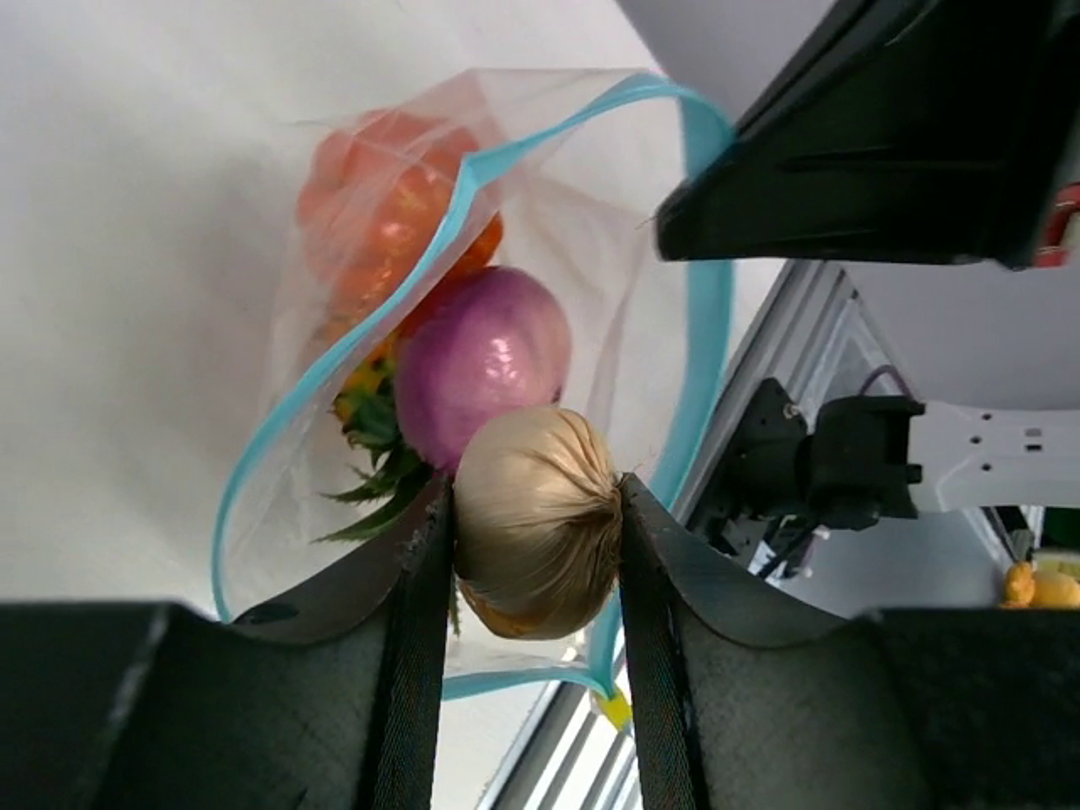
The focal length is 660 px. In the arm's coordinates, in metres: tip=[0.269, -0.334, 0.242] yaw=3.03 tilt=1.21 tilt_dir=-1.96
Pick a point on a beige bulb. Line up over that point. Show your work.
Beige bulb: at (537, 522)
Going straight down, the gripper lands at: (537, 488)
Gap right in the image ≈ -0.009 m
Gap up in the image ≈ -0.009 m
Image right, in the arm's axes = (cos(yaw), sin(yaw)) = (cos(3.03), sin(3.03)) = (-0.994, 0.111)
Image up, in the arm's axes = (-sin(yaw), cos(yaw)) = (-0.111, -0.994)
Move = gap right × image right + gap up × image up = -0.009 × (-0.994, 0.111) + (-0.009) × (-0.111, -0.994) = (0.010, 0.008) m
New position = tip + move = (0.269, -0.334) + (0.010, 0.008) = (0.279, -0.326) m
Length of the move = √(0.010² + 0.008²) = 0.013 m
Lined up before the move (within 0.02 m)? 0.013 < 0.02, so yes
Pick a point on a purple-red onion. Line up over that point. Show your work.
Purple-red onion: at (491, 355)
Going straight down, the gripper lands at: (537, 488)
Gap right in the image ≈ 0.021 m (as if seen from straight overhead; perspective puts the point's pixel left of the landing spot)
Gap up in the image ≈ 0.052 m
Image right, in the arm's axes = (cos(yaw), sin(yaw)) = (cos(3.03), sin(3.03)) = (-0.994, 0.111)
Image up, in the arm's axes = (-sin(yaw), cos(yaw)) = (-0.111, -0.994)
Move = gap right × image right + gap up × image up = 0.021 × (-0.994, 0.111) + 0.052 × (-0.111, -0.994) = (-0.027, -0.049) m
New position = tip + move = (0.269, -0.334) + (-0.027, -0.049) = (0.242, -0.383) m
Length of the move = √((-0.027)² + (-0.049)²) = 0.056 m
Lined up before the move (within 0.02 m)? 0.056 ≥ 0.02, so no
